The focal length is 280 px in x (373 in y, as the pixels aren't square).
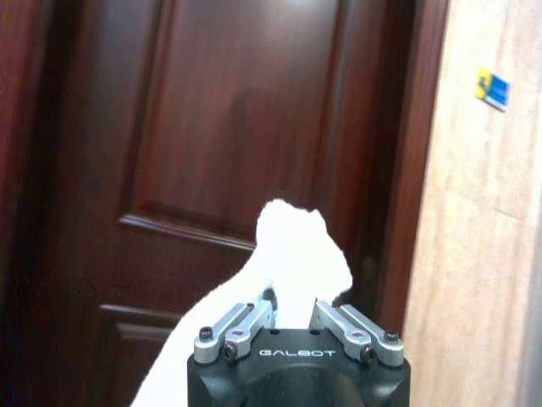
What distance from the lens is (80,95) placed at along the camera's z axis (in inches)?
20.60

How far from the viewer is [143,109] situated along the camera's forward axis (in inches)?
22.20

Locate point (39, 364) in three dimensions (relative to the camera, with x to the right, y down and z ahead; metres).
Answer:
(-0.448, 0.224, 0.515)

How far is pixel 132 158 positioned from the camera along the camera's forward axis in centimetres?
56.0

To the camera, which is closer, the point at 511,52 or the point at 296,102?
the point at 296,102

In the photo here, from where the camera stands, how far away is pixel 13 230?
0.416 meters

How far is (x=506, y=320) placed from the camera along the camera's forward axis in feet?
2.620

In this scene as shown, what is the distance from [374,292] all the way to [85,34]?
28.65 inches

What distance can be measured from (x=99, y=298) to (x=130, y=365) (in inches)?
4.81

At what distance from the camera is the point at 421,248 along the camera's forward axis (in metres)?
0.684

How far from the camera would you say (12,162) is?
1.324ft

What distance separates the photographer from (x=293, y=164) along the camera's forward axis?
2.214 ft

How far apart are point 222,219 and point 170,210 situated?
11.1cm

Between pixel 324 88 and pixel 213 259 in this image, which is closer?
pixel 213 259

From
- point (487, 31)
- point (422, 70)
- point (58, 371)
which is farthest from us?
point (487, 31)

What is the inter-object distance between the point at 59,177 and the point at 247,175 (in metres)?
0.363

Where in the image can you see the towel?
[288,264]

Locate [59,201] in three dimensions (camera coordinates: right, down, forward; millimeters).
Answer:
(-410, -6, 515)
